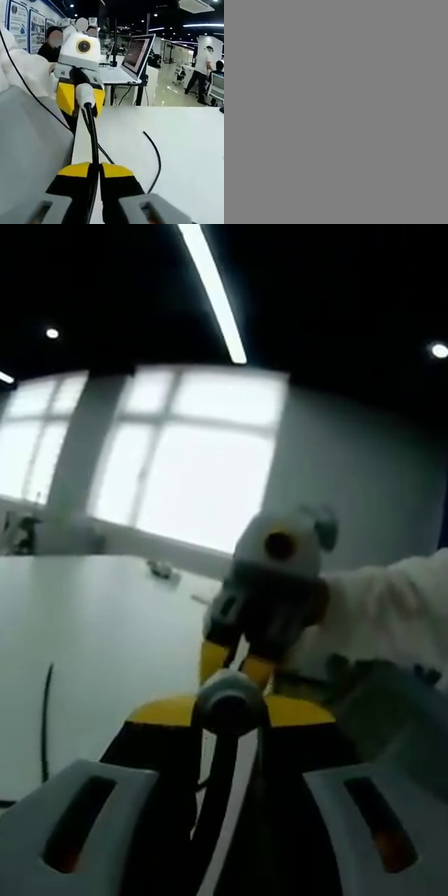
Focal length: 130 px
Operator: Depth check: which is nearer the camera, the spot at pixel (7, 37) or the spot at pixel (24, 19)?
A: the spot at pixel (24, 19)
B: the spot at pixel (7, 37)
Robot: B
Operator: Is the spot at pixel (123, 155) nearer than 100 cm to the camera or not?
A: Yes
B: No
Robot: A
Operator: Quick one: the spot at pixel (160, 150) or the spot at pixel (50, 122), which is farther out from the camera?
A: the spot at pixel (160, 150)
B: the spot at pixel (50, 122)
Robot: A
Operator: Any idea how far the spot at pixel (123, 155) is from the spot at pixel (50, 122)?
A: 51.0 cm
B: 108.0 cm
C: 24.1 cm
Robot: C
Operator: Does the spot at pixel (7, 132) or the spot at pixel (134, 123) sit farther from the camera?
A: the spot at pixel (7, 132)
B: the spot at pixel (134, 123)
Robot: B
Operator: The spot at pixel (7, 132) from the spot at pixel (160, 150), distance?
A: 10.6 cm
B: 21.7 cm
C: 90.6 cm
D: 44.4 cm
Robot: D
